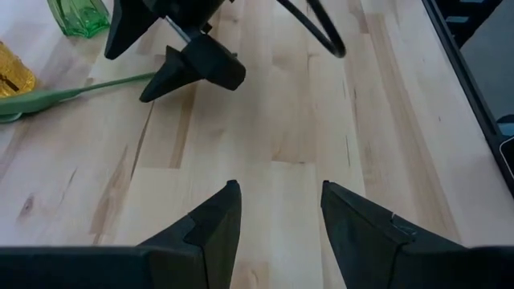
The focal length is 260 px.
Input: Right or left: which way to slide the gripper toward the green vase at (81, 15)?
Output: left
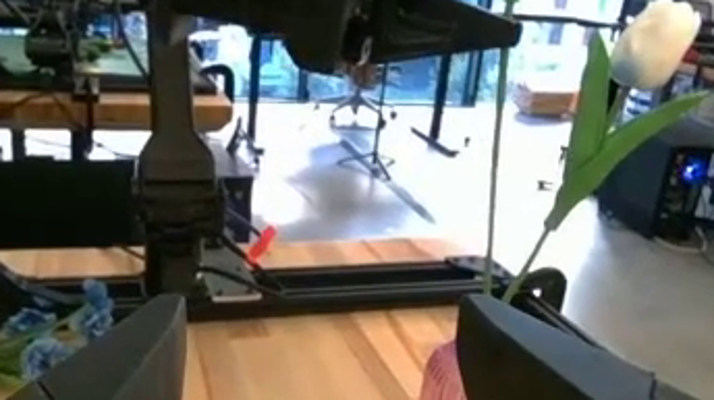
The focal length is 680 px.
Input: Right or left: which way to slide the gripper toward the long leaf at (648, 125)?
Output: right
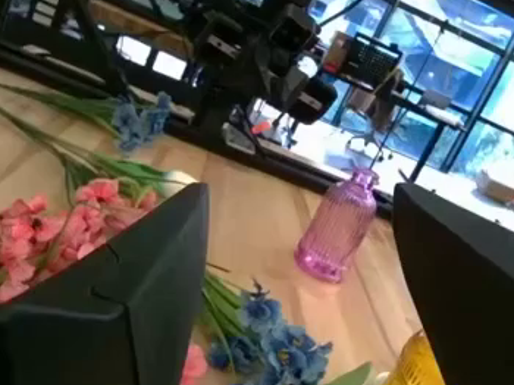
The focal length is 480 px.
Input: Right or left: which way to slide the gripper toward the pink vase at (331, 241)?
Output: right
